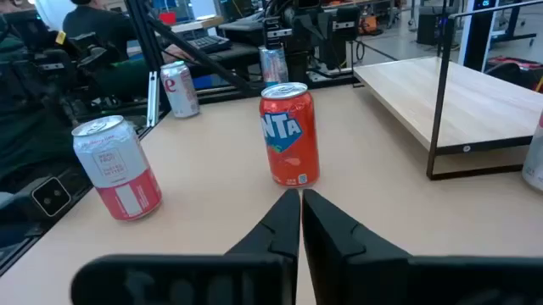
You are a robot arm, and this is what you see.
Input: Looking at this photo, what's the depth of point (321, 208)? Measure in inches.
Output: 3.3 inches
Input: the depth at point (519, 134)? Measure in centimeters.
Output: 29.9 centimeters
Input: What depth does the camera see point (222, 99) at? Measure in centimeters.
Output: 75.4 centimeters
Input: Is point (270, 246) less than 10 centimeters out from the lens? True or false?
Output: true
